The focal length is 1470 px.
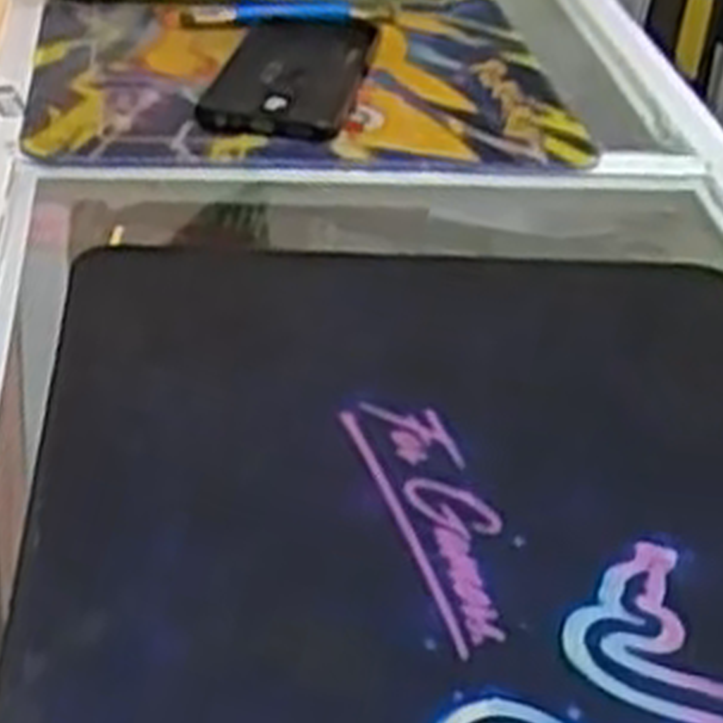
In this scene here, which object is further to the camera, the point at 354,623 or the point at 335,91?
the point at 335,91

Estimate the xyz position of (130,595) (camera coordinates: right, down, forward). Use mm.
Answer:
(-71, 72, 446)

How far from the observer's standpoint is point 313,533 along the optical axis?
49.3 cm

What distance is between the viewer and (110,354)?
56.2 cm

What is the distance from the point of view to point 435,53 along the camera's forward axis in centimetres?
90.0

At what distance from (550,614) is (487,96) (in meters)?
0.44

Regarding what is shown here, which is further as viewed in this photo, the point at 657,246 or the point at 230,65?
the point at 230,65

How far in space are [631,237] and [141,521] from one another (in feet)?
1.08

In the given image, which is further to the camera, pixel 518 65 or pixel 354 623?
pixel 518 65

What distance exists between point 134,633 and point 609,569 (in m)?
0.16

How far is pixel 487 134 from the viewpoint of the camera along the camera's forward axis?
31.56 inches

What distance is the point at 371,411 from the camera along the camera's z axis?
1.820 feet

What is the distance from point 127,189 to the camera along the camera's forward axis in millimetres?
728

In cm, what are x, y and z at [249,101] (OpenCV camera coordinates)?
(-6.2, -14.0, 81.5)

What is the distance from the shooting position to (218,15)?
0.92 meters

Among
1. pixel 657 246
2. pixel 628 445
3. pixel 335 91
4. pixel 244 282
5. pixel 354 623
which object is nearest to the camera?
pixel 354 623

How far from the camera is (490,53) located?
0.90 m

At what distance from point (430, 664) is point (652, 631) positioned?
0.239ft

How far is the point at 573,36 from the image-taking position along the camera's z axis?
0.96 meters

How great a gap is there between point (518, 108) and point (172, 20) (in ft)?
0.72

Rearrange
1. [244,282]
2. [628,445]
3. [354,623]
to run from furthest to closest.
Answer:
[244,282] > [628,445] > [354,623]

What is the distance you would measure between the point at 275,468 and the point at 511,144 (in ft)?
1.08

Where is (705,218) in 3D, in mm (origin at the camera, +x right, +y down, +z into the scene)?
(165, -68, 755)
